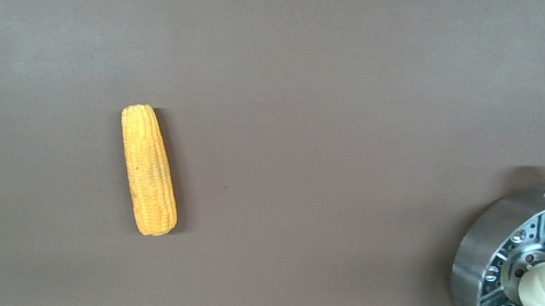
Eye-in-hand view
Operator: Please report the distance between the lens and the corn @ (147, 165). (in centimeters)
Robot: 50.9 cm.
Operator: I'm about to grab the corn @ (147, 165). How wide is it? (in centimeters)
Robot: 4.7 cm.
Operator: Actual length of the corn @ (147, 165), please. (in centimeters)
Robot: 15.2 cm.
